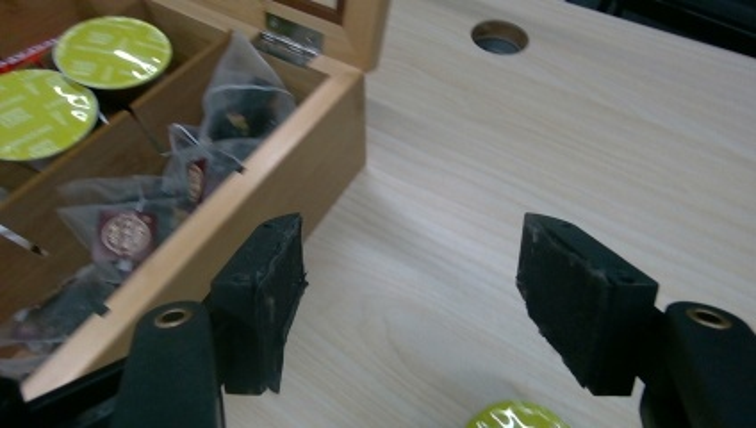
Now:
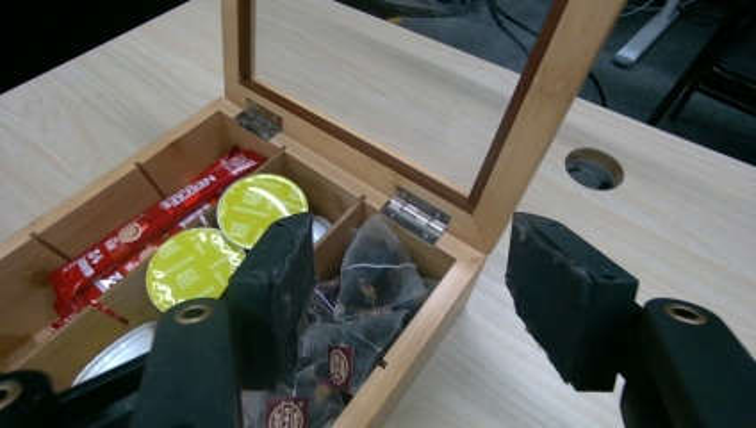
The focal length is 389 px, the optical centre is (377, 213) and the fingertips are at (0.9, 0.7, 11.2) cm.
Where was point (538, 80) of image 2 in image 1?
out of view
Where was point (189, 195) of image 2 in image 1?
[30, 54]
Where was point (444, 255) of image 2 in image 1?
[317, 73]
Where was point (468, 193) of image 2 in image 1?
[334, 4]
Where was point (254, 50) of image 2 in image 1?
out of view
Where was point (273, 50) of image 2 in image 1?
out of view
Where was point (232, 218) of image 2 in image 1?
[74, 57]
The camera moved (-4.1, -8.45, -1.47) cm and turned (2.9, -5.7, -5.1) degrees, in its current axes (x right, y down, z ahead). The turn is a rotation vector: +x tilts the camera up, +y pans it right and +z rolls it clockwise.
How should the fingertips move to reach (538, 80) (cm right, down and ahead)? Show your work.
In image 1: out of view, so can't triangulate
Depth by eye ≈ 16.4 cm
Right of the camera = (x - centre x) · depth / focal length = (538 - 377) · 16.4 / 389 = 6.8 cm
Down from the camera = (y - centre y) · depth / focal length = (80 - 213) · 16.4 / 389 = -5.6 cm
From the fingertips = (right, down, depth) - fingertips = (6.8, -5.6, 16.4) - (0.9, 0.7, 11.2) = (5.9, -6.3, 5.2) cm
Would the fingertips close on that exact spot? no
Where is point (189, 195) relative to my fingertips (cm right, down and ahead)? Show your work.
In image 1: (30, 54)
Lens distortion: small
Corrected for the turn = (30, 54) rotated by (-2.9, 5.7, 5.1) degrees = (113, 62)
Shift in y = 62 - 195 = -133 px
Pixels from centre = 62 - 213 = -151 px
Depth = (focal length · move down - pixels from centre · move ahead) / shift = (389 · (-8.45) - (-151) · (-1.47)) / (-133) = (-3287.05 - 221.97) / (-133) = -3509.02 / (-133) = 26.4 cm
Right of the camera = (x - centre x) · depth / focal length = (189 - 377) · 26.4 / 389 = -12.8 cm
Down from the camera = (y - centre y) · depth / focal length = (195 - 213) · 26.4 / 389 = -1.2 cm
From the fingertips = (right, down, depth) - fingertips = (-12.8, -1.2, 26.4) - (0.9, 0.7, 11.2) = (-13.7, -1.9, 15.2) cm
Would the fingertips close on that exact spot? no
